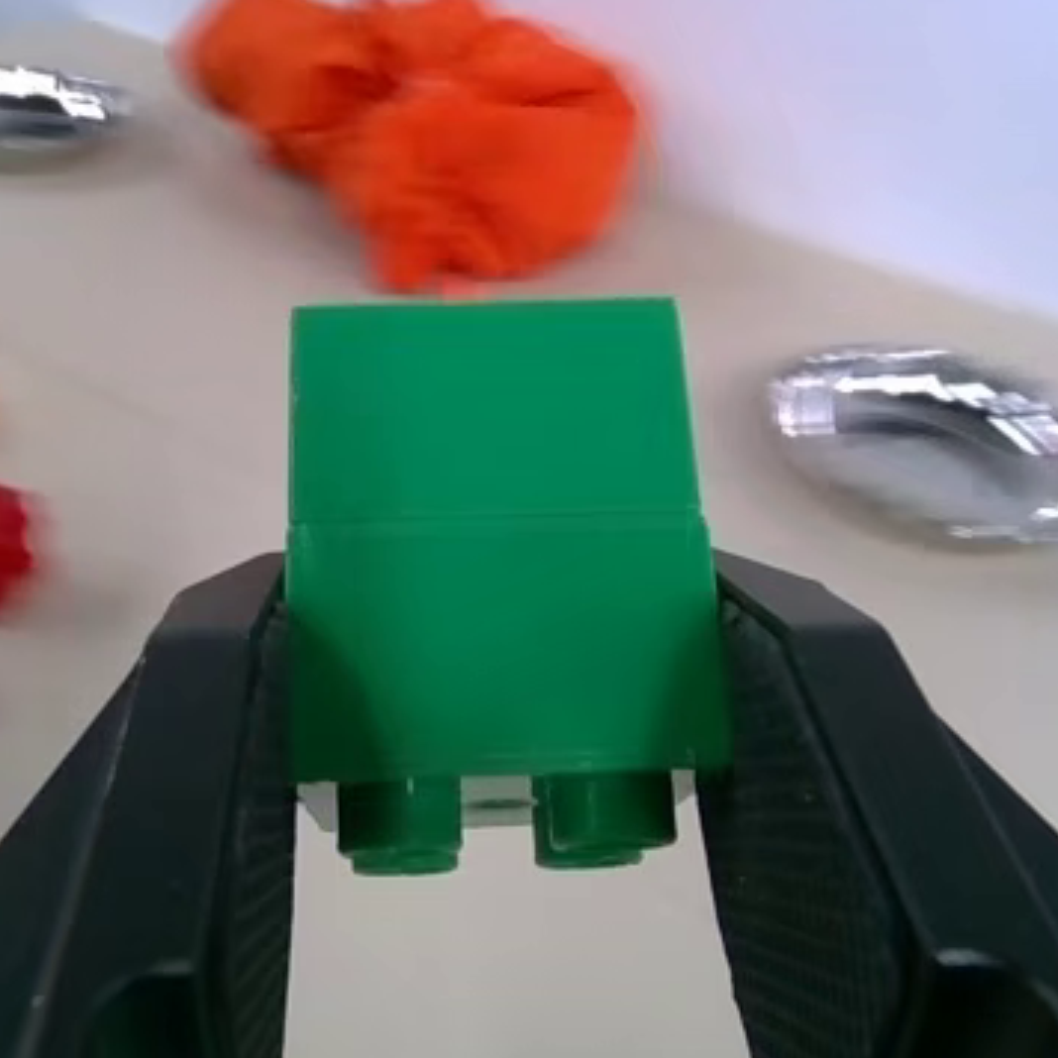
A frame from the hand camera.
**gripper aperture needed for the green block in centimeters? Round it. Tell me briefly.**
3 centimetres, roughly.

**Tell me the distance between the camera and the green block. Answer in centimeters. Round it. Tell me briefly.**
About 9 centimetres.

